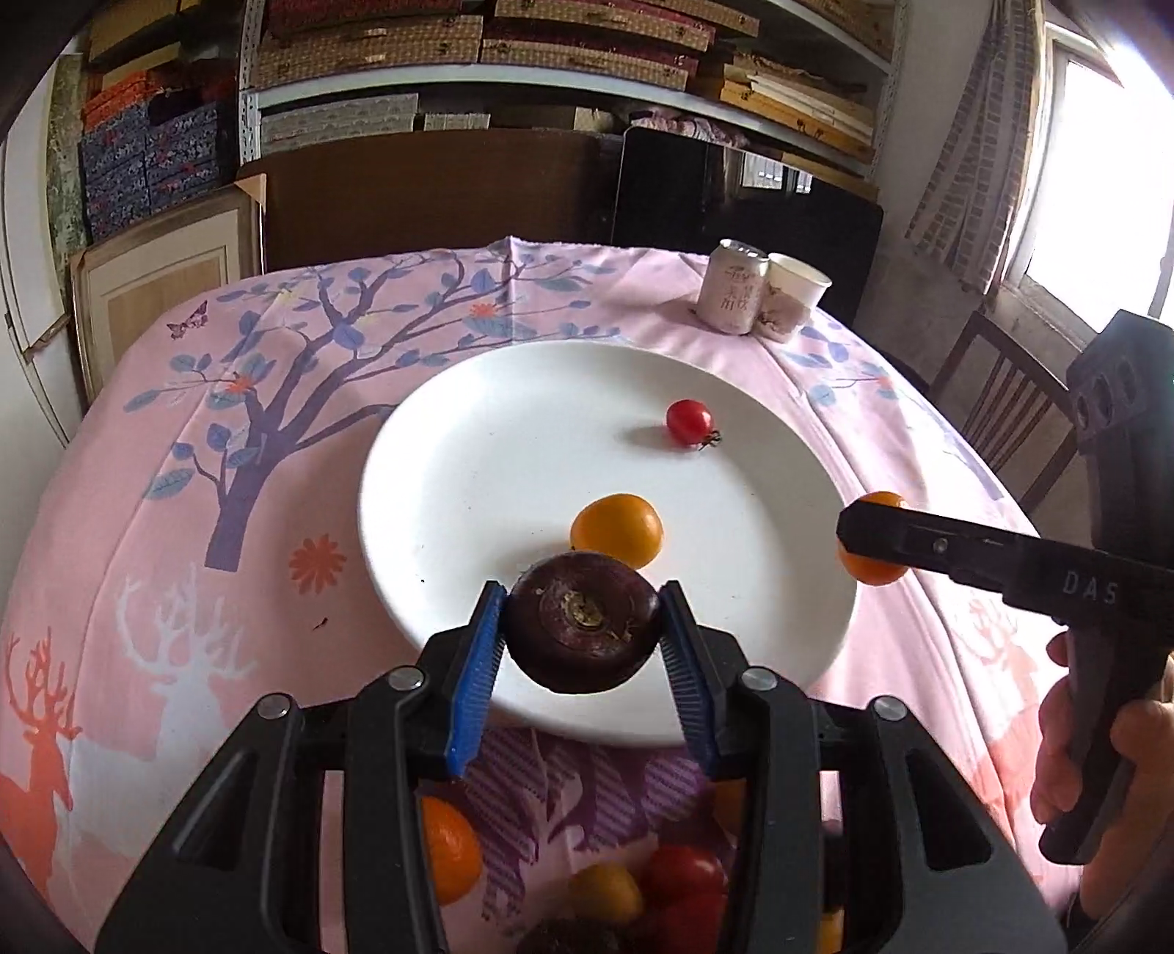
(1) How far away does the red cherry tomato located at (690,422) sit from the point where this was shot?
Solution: Close to 27.1 centimeters.
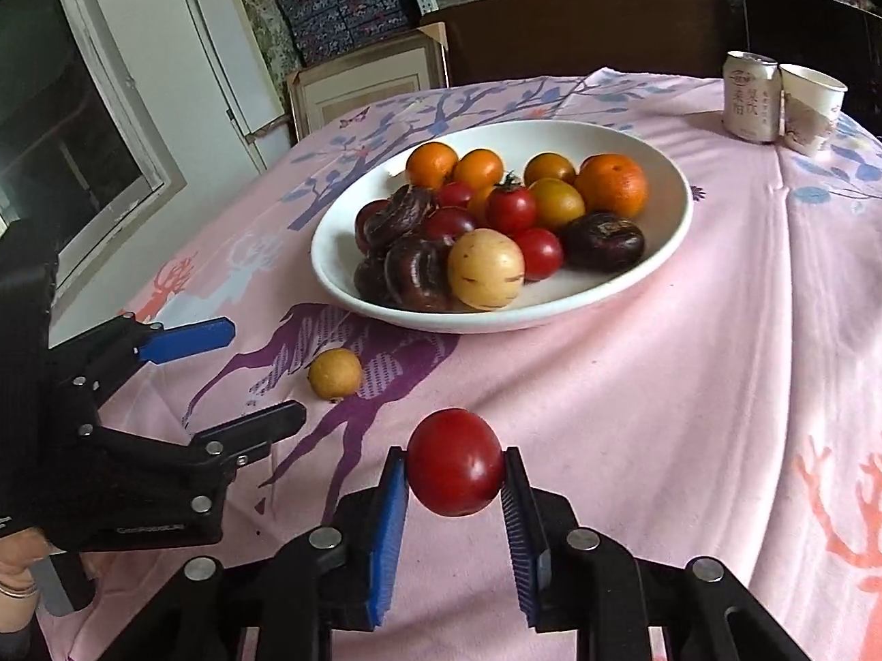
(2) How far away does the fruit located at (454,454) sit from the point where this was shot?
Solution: Close to 11.0 centimeters.
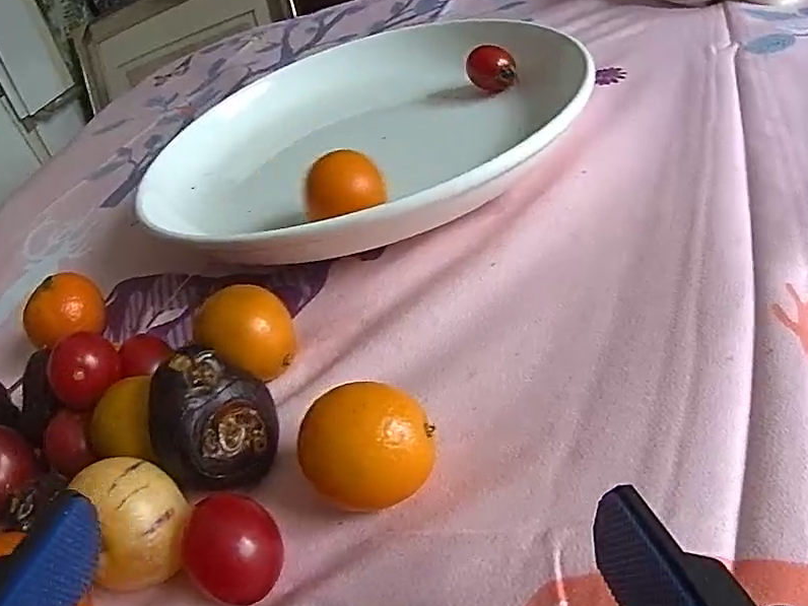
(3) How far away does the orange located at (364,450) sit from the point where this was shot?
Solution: Close to 15.9 centimeters.
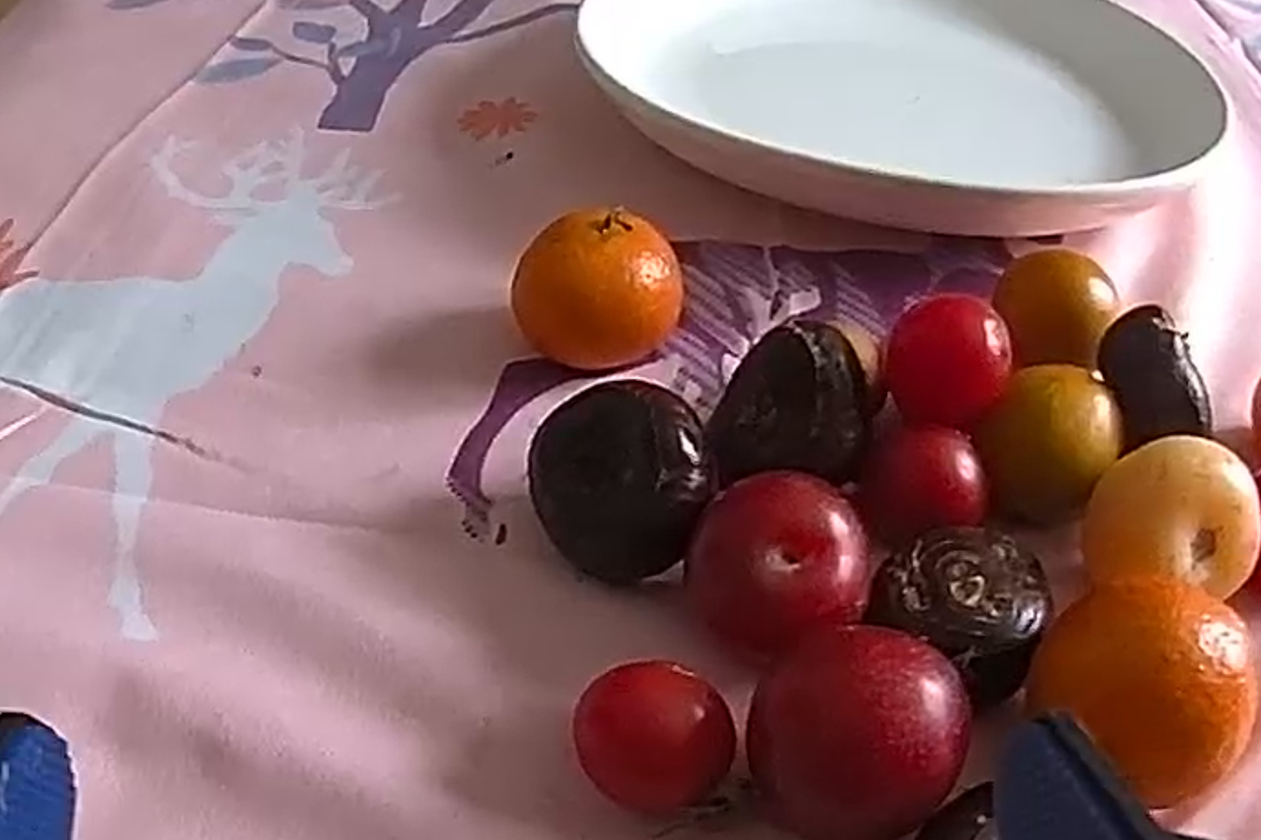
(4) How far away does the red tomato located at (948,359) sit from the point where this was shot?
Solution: Close to 24.2 centimeters.
